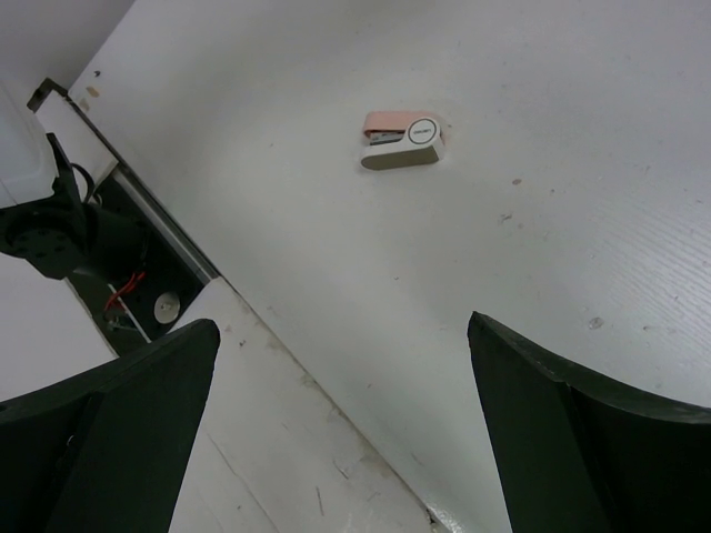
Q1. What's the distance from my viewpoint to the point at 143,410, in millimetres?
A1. about 98 mm

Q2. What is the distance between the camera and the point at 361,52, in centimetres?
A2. about 38.8 cm

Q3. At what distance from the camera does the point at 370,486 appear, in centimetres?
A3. about 29.8 cm

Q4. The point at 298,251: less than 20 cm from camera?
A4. nope

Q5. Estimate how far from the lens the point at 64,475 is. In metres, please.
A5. about 0.072 m

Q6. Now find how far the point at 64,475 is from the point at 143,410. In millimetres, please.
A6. about 26 mm

